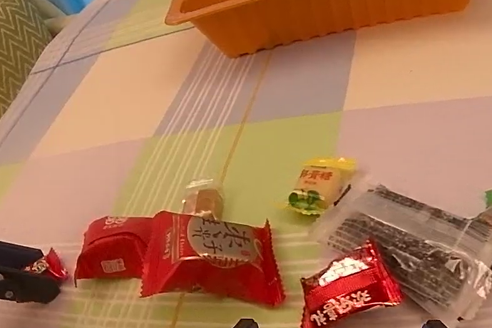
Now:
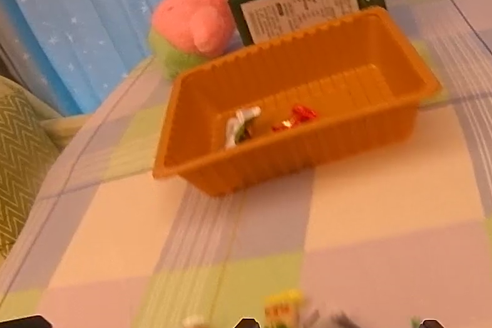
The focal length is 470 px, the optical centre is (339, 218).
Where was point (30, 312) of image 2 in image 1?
[9, 187]
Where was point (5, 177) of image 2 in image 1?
[3, 74]
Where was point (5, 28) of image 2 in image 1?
out of view
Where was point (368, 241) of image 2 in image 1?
[422, 104]
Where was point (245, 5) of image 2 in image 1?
out of view
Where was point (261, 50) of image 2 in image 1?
out of view
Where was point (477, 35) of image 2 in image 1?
out of view
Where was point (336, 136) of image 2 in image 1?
out of view
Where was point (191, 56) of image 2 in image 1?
out of view
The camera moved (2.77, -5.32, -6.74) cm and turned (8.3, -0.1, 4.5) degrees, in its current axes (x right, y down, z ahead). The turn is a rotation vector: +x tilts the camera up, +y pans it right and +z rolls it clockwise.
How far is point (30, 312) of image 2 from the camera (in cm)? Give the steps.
Match in image 1: (9, 187)
Lens distortion: too large to triangulate
Estimated depth ≈ 41.3 cm
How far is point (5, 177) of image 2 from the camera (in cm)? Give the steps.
Match in image 1: (3, 74)
Lens distortion: too large to triangulate
Estimated depth ≈ 109.0 cm
